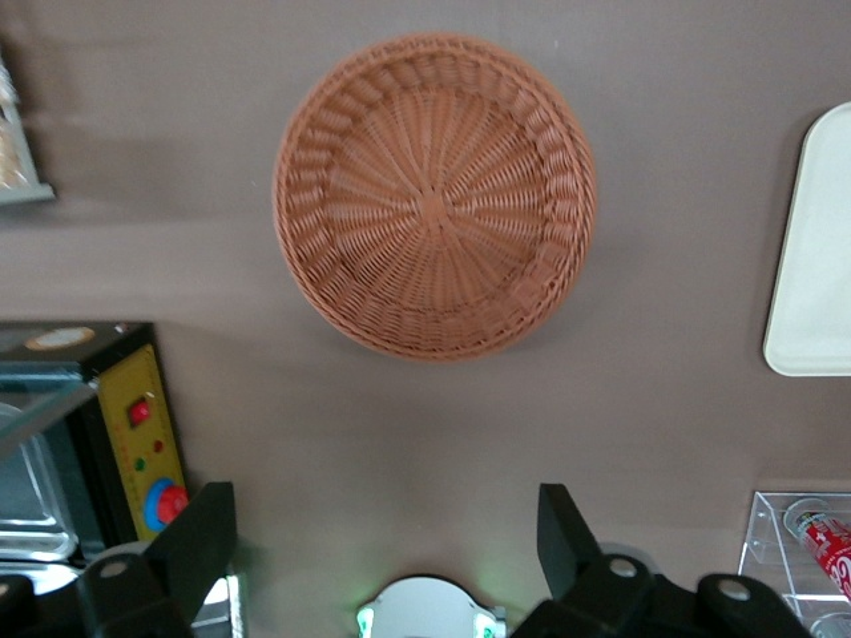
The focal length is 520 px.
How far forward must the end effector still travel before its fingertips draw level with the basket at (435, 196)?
approximately 373 mm
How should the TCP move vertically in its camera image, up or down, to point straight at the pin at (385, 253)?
not found
